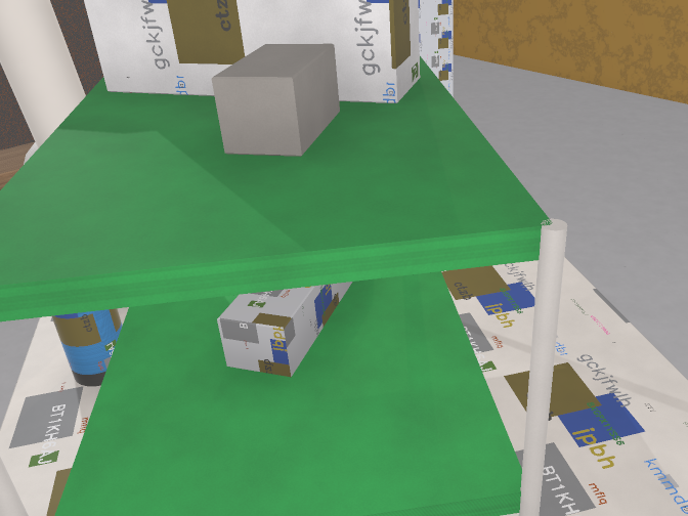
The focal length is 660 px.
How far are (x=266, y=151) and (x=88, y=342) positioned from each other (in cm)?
40.0

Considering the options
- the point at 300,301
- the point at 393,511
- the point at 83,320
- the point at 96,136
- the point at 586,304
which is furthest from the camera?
the point at 586,304

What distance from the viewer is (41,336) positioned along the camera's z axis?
75.7 centimetres

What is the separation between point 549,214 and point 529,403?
103.23 inches

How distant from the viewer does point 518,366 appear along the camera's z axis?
2.100 feet

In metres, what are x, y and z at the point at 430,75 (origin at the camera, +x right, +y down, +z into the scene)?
(0.058, -0.122, 0.439)

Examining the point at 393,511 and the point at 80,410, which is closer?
the point at 393,511

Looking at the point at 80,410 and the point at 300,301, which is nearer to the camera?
the point at 300,301

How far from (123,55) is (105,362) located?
336 millimetres

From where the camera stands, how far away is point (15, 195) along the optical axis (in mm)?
310

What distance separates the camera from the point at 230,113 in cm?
32.3

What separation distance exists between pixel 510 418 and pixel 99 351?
0.393 meters

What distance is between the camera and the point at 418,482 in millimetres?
328

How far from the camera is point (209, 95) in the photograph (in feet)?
1.414

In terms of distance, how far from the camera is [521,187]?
27.5cm

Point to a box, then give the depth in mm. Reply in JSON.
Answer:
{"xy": [276, 99], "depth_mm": 314}

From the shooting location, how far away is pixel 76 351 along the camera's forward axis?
65.1cm

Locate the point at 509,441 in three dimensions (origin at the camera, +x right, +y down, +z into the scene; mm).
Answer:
(88, 97, 346)
